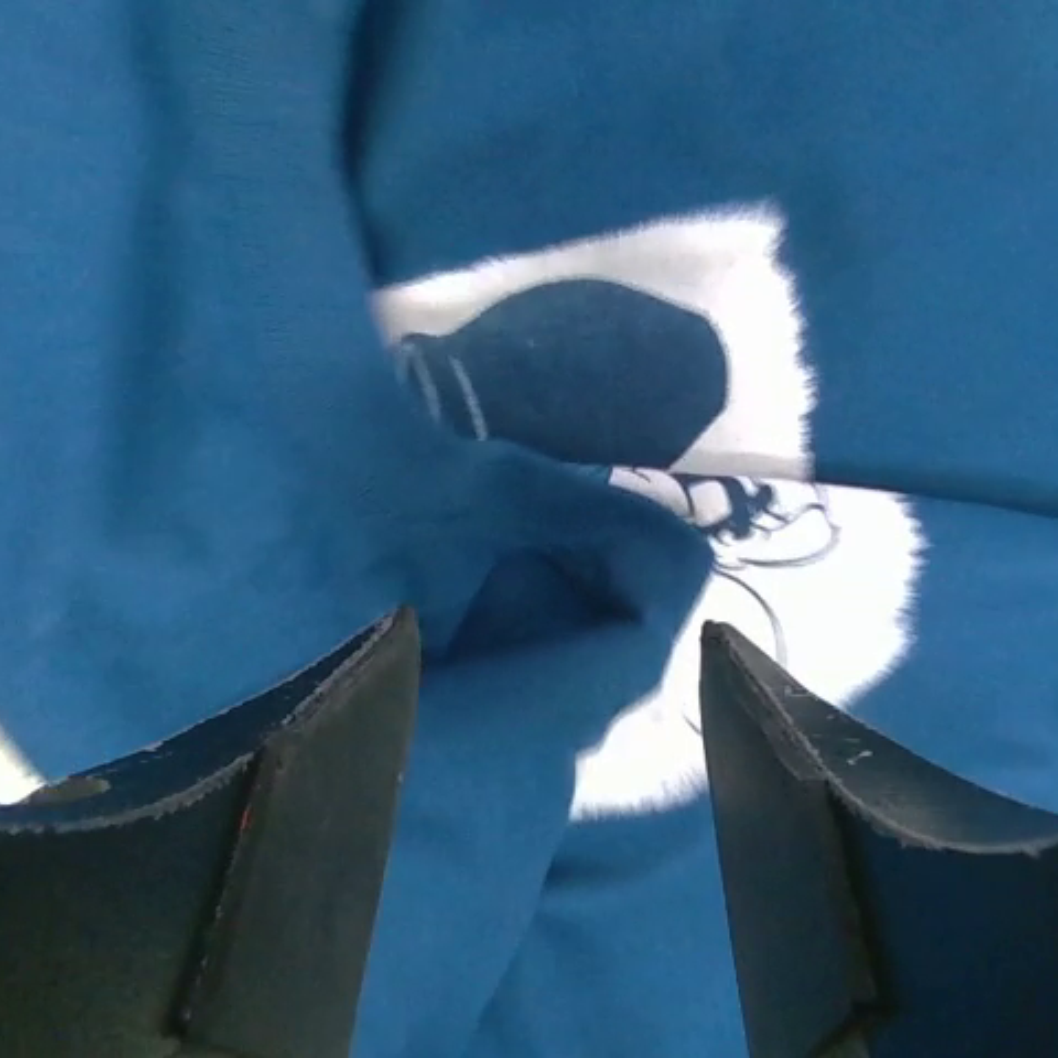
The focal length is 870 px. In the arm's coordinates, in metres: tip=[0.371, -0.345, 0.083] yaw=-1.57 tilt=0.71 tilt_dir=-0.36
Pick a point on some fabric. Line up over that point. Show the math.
Fabric: pixel (314, 314)
Where the gripper would land: (504, 563)
Offset right in the picture ≈ -0.038 m
Offset up in the picture ≈ 0.055 m
Picture right, in the arm's axes = (cos(yaw), sin(yaw)) = (cos(-1.57), sin(-1.57)) = (0.001, -1.000)
Picture up, in the arm's axes = (-sin(yaw), cos(yaw)) = (1.000, 0.001)
Move = offset right · picture right + offset up · picture up = -0.038 · (0.001, -1.000) + 0.055 · (1.000, 0.001) = (0.055, 0.038) m
New position = tip + move = (0.371, -0.345) + (0.055, 0.038) = (0.426, -0.307) m
Distance to move = √(0.055² + 0.038²) = 0.067 m
Lined up already (within 0.02 m)? 0.067 ≥ 0.02, so no
